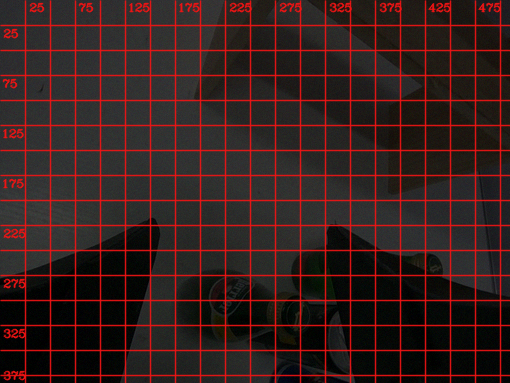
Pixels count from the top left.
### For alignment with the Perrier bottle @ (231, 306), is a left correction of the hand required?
Yes

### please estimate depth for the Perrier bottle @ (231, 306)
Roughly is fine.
9 inches

